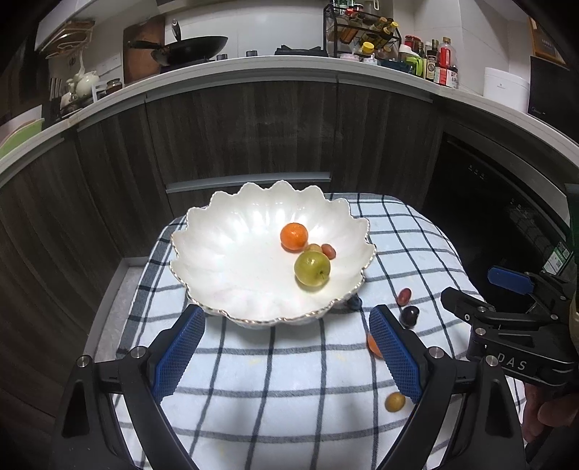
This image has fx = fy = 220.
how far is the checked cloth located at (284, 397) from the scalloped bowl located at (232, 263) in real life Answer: 209 mm
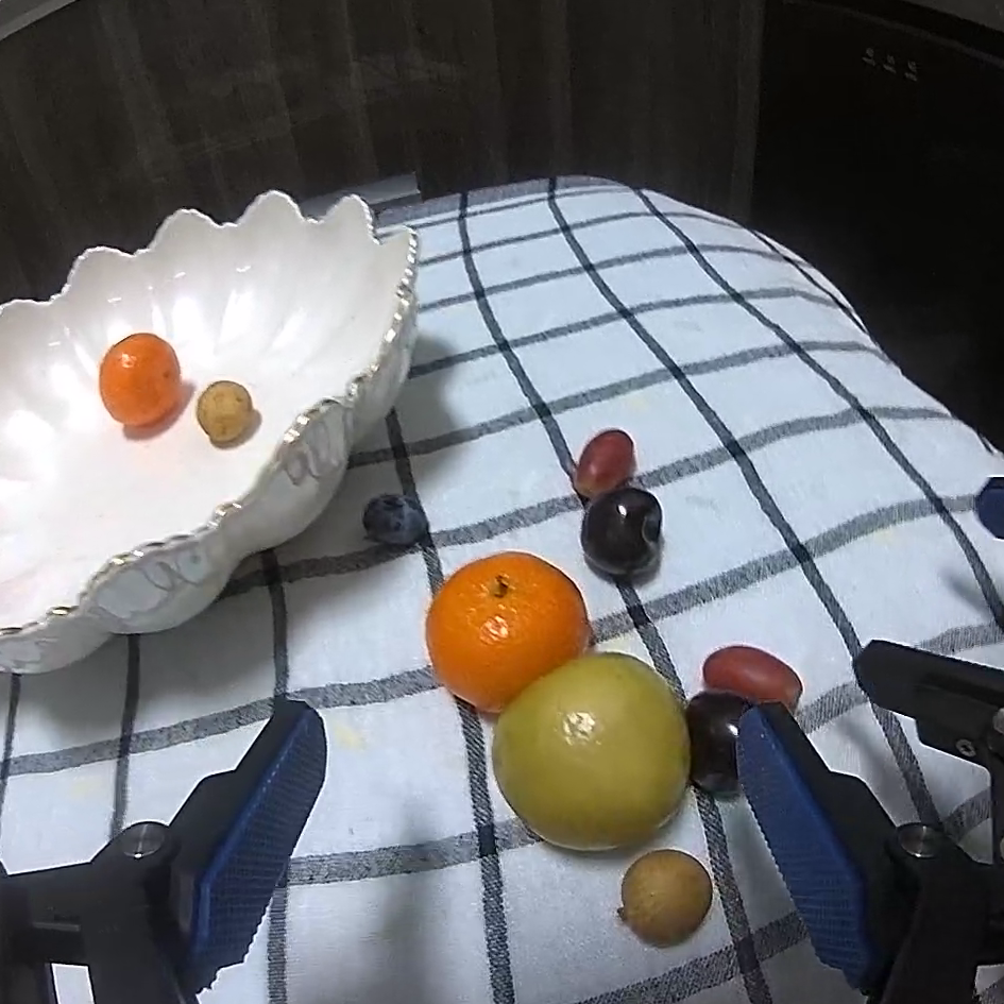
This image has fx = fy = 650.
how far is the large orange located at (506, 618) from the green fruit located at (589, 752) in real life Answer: 46 mm
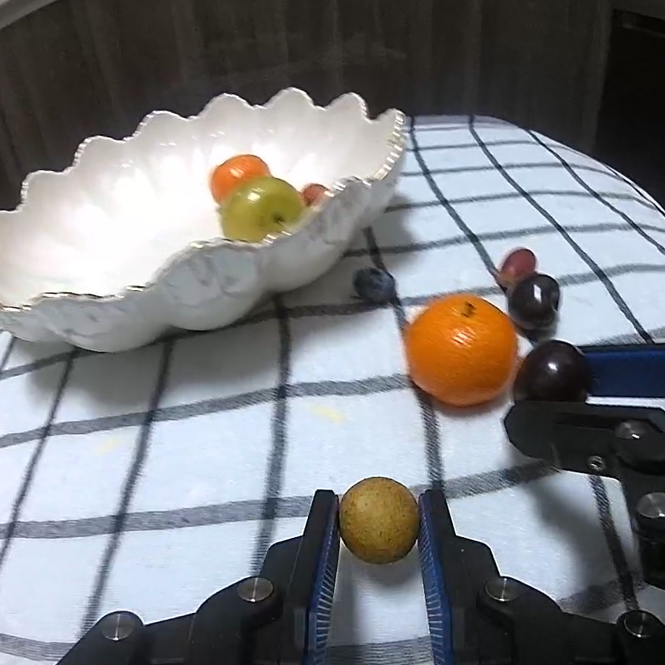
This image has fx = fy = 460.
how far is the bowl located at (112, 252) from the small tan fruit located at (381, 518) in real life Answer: 280 mm
